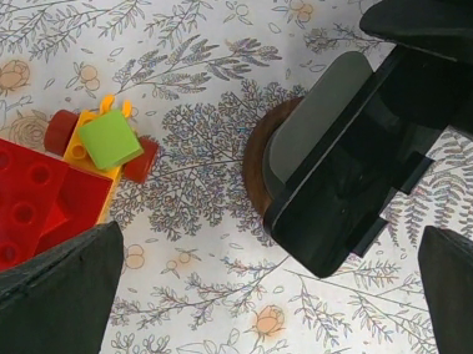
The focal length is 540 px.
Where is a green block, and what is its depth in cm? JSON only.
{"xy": [107, 135], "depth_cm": 27.9}
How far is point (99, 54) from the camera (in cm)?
33.7
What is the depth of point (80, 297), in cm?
12.1
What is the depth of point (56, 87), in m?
0.332
